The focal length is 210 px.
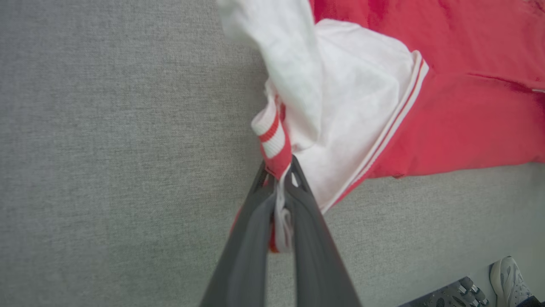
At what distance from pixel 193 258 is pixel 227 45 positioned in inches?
5.53

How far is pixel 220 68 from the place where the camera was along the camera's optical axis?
0.138 meters

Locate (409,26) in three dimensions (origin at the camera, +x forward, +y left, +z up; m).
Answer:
(0.181, -0.125, 0.108)

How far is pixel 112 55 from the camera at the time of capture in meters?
0.124

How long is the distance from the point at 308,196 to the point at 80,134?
132mm

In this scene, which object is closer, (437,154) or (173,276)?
(173,276)

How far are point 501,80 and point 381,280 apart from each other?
9.33 inches

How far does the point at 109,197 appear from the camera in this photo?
11.8 cm

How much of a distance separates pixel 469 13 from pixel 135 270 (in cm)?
36.9

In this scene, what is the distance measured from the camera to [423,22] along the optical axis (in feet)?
0.614

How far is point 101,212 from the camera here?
0.116 m

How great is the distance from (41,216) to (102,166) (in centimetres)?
4.2

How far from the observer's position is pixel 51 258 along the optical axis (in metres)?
0.109

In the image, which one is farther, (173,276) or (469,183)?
(469,183)

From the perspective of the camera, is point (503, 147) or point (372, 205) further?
point (503, 147)

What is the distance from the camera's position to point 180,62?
133mm

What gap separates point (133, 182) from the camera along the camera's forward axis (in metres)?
0.121

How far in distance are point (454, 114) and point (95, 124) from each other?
27.5 centimetres

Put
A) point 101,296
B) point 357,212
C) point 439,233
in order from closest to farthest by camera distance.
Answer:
1. point 101,296
2. point 357,212
3. point 439,233

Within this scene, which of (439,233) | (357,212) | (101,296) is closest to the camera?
(101,296)

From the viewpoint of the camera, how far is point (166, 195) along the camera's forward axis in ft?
0.412

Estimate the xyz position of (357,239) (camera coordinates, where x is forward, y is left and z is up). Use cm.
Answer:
(15.9, -6.7, -7.2)

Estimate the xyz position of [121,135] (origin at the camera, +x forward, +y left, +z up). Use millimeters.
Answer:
(121, 88, 6)
